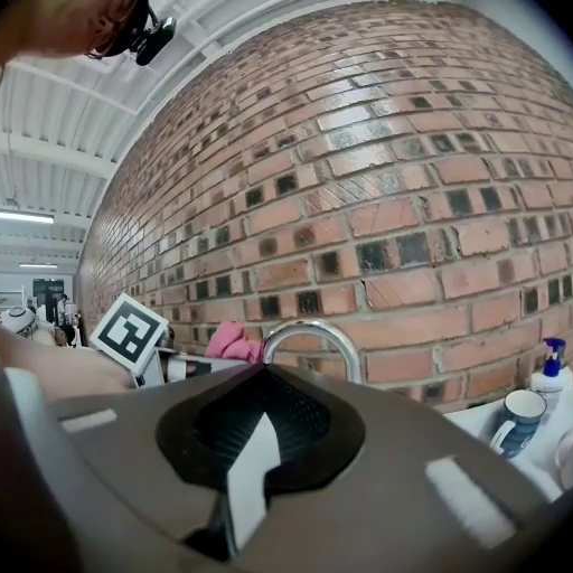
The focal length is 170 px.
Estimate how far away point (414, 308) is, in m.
0.208
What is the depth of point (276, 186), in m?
0.324
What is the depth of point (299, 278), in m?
0.302
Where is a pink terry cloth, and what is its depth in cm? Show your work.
Location: (229, 343)
Endpoints: (212, 338), (263, 345)
Span in the image = √((263 - 212)² + (345 - 338)²) = 51 px
Actual span ≈ 7.3 cm
Distance from the camera = focal length × actual span / span in the image = 170 × 7.3 / 51 = 24.3 cm
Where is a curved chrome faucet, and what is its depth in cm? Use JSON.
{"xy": [321, 329], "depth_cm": 20.0}
